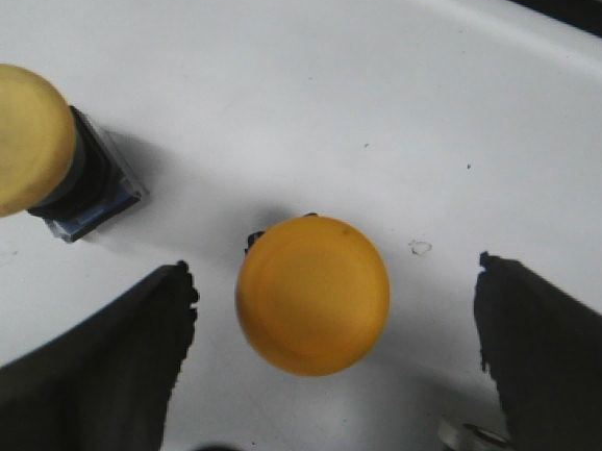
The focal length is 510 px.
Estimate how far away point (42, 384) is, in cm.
6.5
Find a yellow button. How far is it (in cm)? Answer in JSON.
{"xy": [314, 279], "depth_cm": 12.7}
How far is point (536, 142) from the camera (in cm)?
22.1
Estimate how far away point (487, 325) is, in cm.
11.0
